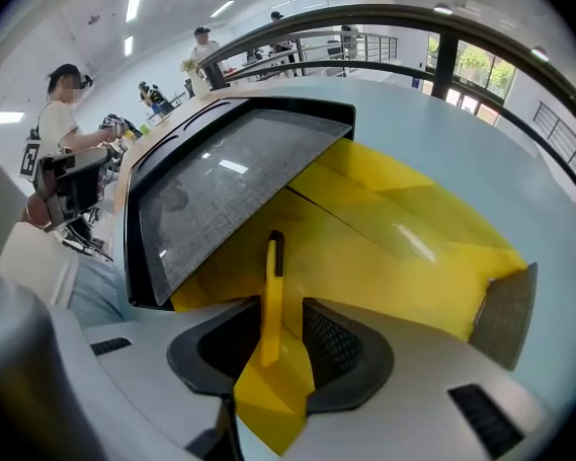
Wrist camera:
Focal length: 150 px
What's the camera depth reading for the surface at <306, 158>?
0.104 metres
Taking the surface at <192, 231> as the reference, how far behind it is the surface at <284, 91> in depth?
0.286 metres
Tell me the distance between the camera and the surface at <236, 204>.
0.098 metres
